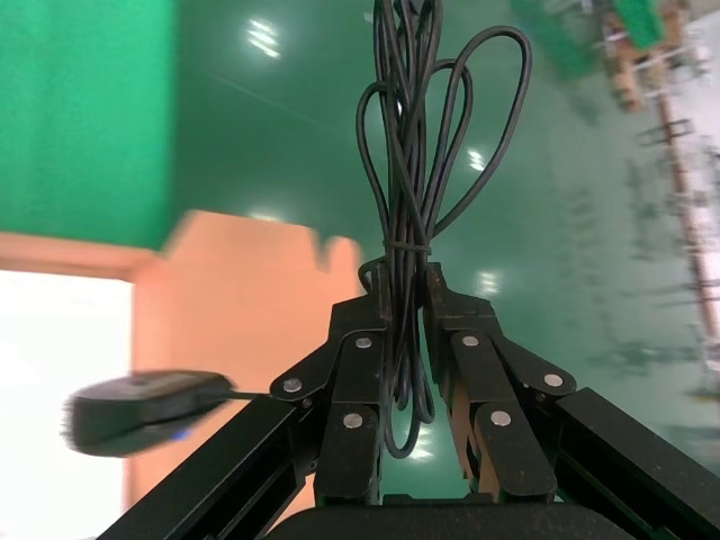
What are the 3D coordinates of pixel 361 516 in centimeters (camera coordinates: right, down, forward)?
(0.0, 3.4, 6.6)

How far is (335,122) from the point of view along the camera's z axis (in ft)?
2.369

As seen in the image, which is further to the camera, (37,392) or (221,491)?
(37,392)

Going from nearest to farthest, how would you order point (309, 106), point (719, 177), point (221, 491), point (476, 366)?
point (221, 491) < point (476, 366) < point (309, 106) < point (719, 177)

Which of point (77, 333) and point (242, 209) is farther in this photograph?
point (242, 209)

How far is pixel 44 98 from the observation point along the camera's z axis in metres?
0.429

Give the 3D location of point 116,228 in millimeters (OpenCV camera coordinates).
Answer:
(-220, -37, 452)

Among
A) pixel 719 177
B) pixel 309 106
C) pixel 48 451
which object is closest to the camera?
pixel 48 451

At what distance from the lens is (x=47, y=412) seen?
383 mm

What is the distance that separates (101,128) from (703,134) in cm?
476.4

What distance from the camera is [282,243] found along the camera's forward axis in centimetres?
52.2

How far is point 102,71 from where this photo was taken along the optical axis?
0.474 meters

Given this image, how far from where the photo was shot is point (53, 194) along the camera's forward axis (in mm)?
419

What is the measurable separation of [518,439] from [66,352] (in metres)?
0.415

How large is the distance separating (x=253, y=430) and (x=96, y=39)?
0.514m

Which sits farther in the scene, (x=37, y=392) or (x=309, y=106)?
(x=309, y=106)

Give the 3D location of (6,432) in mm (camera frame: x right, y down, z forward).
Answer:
(-258, 119, 362)

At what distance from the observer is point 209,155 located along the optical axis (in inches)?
21.47

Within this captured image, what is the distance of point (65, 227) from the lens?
0.420 meters

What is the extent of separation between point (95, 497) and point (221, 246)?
0.232m

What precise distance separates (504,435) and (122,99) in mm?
511

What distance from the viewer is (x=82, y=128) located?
0.448m

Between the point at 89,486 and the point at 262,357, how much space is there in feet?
0.564
